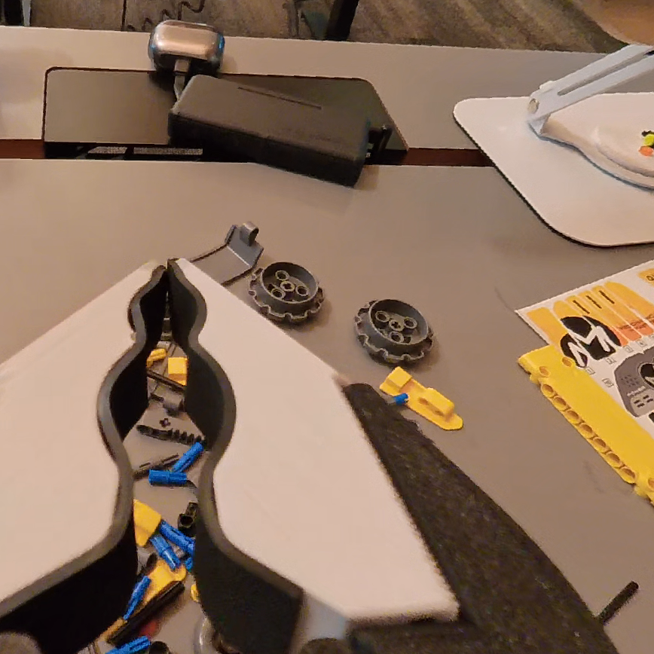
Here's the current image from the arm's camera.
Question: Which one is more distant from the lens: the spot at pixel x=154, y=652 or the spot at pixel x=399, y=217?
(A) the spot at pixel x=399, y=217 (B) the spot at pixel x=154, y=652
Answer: (A) the spot at pixel x=399, y=217

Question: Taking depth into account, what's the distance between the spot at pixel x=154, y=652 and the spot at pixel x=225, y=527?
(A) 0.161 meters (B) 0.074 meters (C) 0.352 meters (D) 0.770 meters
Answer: (A) 0.161 meters

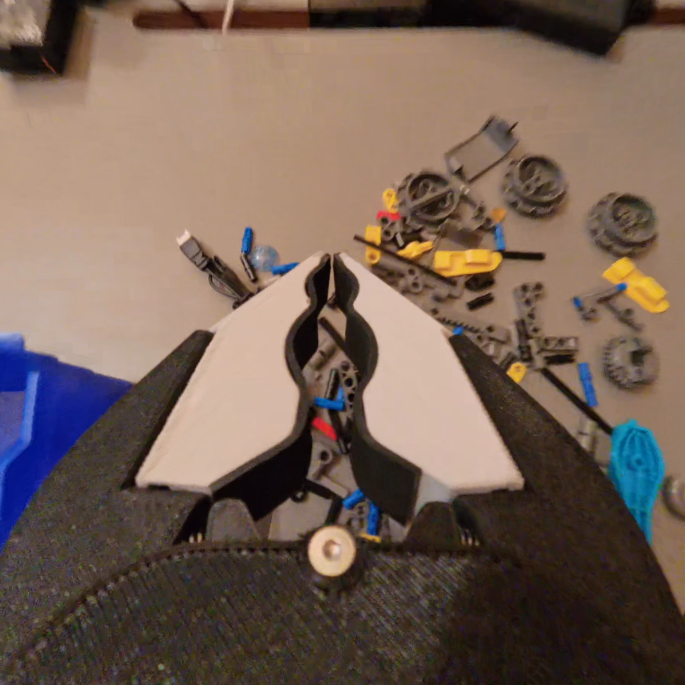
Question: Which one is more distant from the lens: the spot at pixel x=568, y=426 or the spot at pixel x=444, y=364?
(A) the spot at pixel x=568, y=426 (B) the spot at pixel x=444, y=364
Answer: (A) the spot at pixel x=568, y=426

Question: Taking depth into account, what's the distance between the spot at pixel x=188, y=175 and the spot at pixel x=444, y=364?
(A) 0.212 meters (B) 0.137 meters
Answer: (A) 0.212 meters

